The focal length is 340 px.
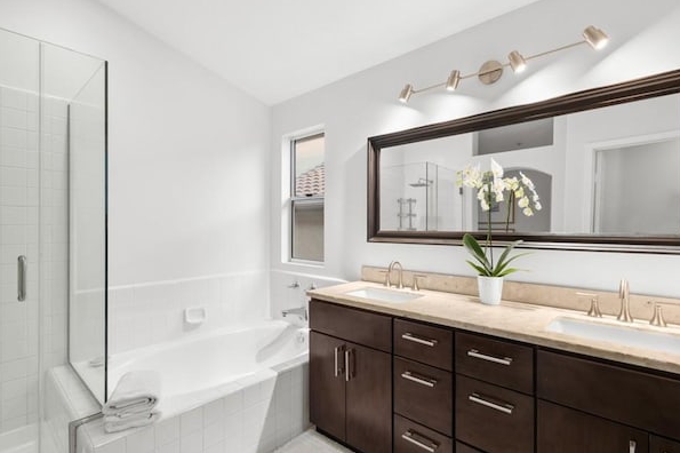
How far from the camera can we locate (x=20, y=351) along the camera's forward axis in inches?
76.4

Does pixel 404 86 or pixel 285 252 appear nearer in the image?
pixel 404 86

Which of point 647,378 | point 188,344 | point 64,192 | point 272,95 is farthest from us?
point 272,95

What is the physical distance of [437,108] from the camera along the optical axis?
215 centimetres

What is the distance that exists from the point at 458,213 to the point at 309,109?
1641 mm

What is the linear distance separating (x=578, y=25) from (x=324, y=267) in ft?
7.20

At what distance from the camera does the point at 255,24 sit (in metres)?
2.28

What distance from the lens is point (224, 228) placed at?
2929 mm

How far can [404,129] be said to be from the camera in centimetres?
230

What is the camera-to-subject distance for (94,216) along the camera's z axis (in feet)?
5.88

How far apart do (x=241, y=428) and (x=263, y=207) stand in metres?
1.95

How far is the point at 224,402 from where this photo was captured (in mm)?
1702

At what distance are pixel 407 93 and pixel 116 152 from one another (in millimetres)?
2020

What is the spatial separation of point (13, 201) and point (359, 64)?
2.34m

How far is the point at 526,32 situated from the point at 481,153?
25.3 inches

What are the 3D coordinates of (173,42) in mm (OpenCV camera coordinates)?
(-1269, -1395, 2562)

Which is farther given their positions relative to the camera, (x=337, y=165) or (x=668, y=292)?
(x=337, y=165)

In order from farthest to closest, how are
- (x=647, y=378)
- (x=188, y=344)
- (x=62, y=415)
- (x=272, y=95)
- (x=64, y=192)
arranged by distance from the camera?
(x=272, y=95)
(x=188, y=344)
(x=64, y=192)
(x=62, y=415)
(x=647, y=378)

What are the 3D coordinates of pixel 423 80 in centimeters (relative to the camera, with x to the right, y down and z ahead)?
(54, -95, 221)

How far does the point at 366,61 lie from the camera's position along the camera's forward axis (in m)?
2.44

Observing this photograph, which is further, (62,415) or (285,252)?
(285,252)

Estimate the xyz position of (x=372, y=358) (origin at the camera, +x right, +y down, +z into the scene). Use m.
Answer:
(0.17, 0.70, 1.76)

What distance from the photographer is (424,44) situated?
7.18ft
